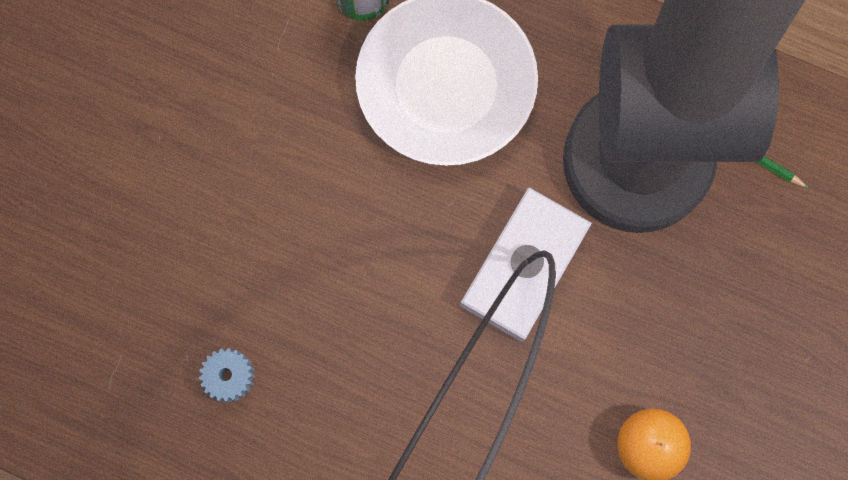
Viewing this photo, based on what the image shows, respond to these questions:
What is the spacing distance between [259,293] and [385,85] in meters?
0.23

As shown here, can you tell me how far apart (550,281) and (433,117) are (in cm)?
29.6

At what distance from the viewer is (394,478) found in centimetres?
75.8

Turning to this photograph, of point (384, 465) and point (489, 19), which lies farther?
point (489, 19)

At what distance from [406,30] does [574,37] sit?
164 millimetres

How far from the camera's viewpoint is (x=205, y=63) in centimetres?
106.8

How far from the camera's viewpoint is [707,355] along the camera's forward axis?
3.320ft

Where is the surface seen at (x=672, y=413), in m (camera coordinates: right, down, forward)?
(0.226, 0.158, 1.001)

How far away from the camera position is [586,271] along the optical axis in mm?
1027

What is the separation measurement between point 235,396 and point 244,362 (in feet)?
0.10

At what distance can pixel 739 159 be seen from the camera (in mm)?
843

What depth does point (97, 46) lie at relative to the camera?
1.07 m

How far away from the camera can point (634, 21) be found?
42.38 inches

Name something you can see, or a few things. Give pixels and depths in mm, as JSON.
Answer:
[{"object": "plate", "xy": [446, 79], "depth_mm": 1060}]

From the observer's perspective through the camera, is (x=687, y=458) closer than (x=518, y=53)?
Yes

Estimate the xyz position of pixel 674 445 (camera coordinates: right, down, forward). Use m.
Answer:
(0.214, 0.175, 0.940)

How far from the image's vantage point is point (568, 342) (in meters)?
1.01
